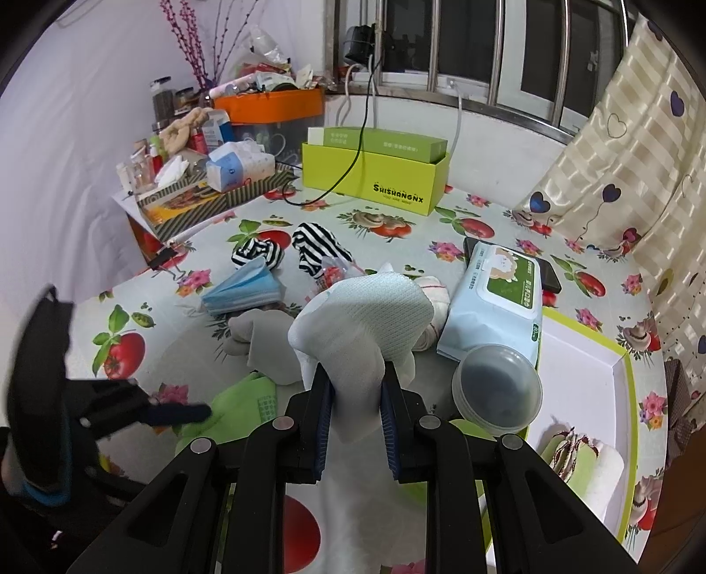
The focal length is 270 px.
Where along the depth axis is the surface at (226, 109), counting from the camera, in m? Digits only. 0.520
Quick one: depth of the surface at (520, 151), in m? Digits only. 0.414
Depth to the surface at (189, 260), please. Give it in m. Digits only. 0.345
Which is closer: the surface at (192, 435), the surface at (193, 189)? surface at (192, 435)
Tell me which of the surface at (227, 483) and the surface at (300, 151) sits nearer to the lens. surface at (227, 483)
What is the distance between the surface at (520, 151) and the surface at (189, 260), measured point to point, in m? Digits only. 0.636
